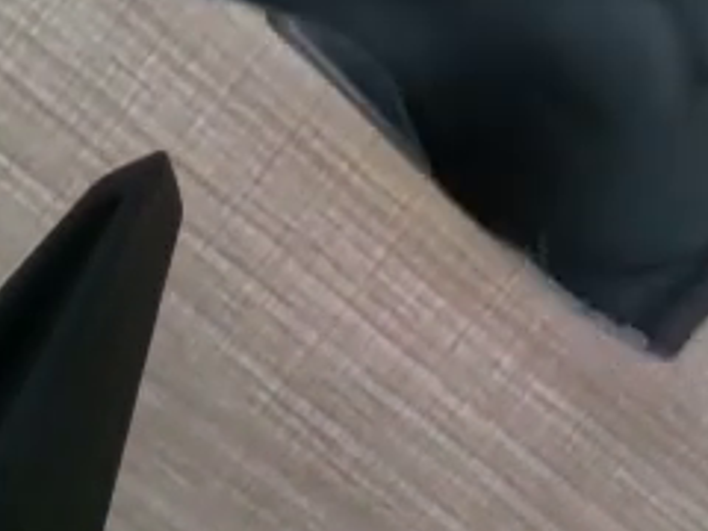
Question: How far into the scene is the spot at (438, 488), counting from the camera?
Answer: 19.9cm

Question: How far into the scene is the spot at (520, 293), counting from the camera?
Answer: 19.3cm

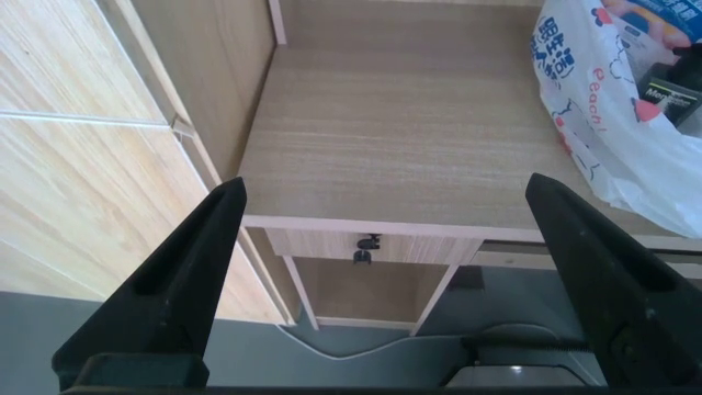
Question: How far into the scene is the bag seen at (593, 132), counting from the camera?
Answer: 41.9cm

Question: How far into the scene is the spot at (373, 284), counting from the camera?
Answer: 93.5cm

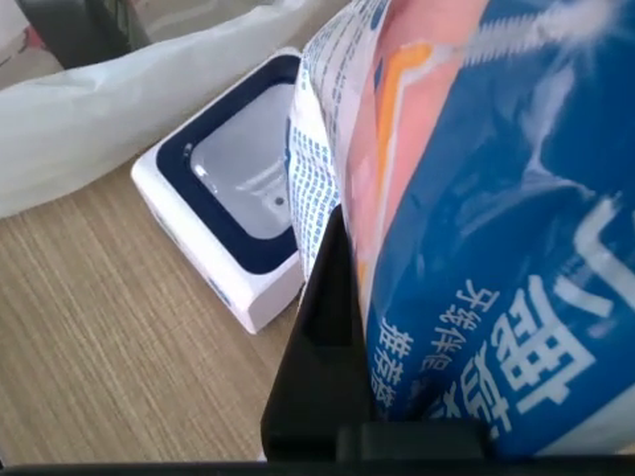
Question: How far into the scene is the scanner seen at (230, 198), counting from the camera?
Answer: 20.2cm

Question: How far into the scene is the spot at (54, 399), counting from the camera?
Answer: 21.3cm

